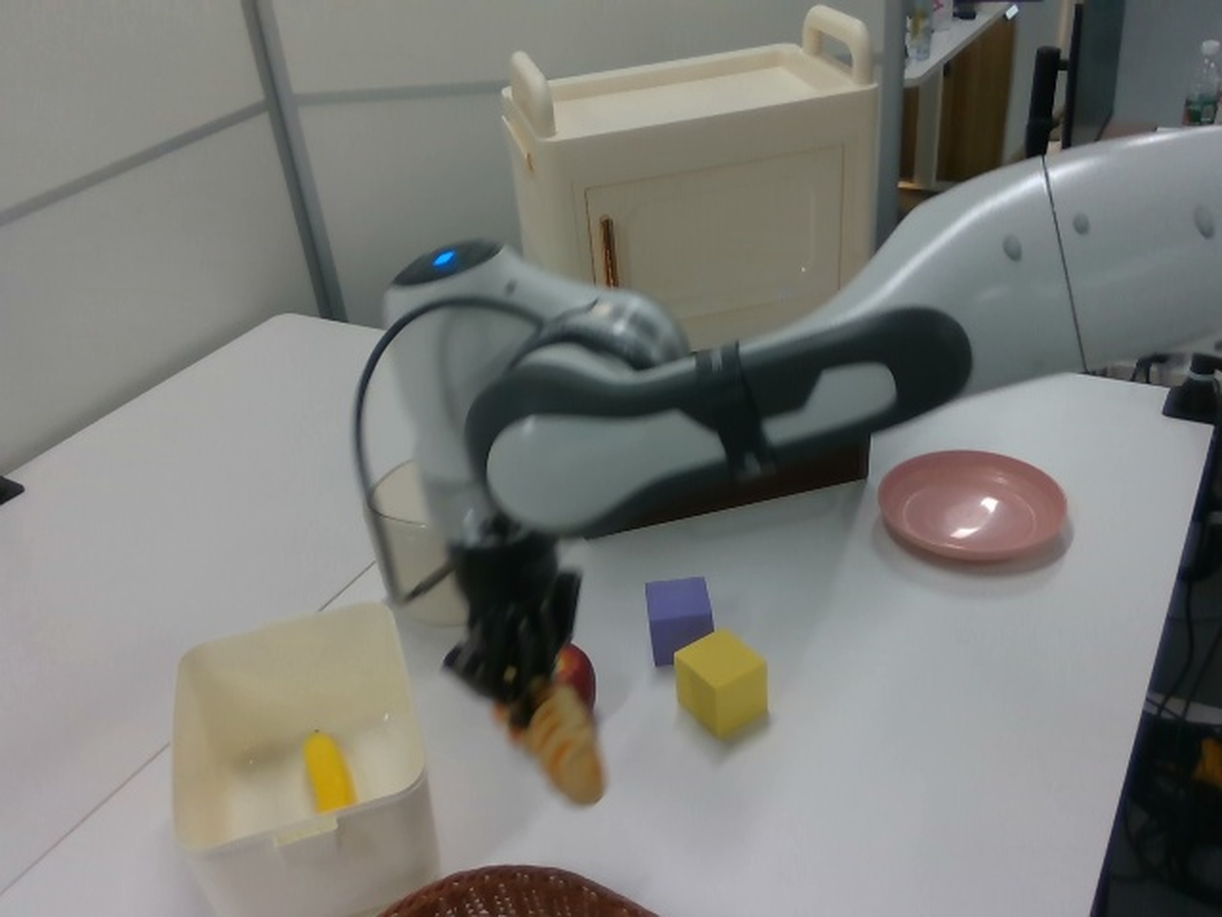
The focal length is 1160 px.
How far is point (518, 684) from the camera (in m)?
0.811
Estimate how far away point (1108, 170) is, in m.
0.545
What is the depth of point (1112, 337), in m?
0.558
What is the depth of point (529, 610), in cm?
80.7
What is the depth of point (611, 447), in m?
0.580
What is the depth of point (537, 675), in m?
0.853
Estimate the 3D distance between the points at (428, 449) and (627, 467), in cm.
17.8
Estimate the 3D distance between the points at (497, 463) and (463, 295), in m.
0.116
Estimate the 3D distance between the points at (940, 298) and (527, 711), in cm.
43.7
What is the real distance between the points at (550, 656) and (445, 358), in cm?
26.7
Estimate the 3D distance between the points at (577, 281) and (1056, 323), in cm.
26.8
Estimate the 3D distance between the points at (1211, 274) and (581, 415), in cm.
29.9
